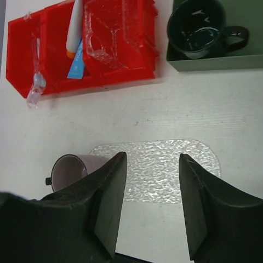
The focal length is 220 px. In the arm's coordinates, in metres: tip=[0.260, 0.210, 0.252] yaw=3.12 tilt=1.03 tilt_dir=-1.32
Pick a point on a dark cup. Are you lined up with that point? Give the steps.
Dark cup: pixel (197, 27)
Going straight down, the gripper lands at: (212, 155)
Offset right in the picture ≈ -0.015 m
Offset up in the picture ≈ 0.226 m
Picture right, in the arm's axes = (cos(yaw), sin(yaw)) = (cos(3.12), sin(3.12)) = (-1.000, 0.022)
Picture up, in the arm's axes = (-sin(yaw), cos(yaw)) = (-0.022, -1.000)
Move = offset right × picture right + offset up × picture up = -0.015 × (-1.000, 0.022) + 0.226 × (-0.022, -1.000) = (0.010, -0.226) m
New position = tip + move = (0.260, 0.210) + (0.010, -0.226) = (0.270, -0.016) m
Distance to move = √(0.010² + (-0.226)²) = 0.226 m
Lined up (within 0.02 m)? 0.226 ≥ 0.02, so no
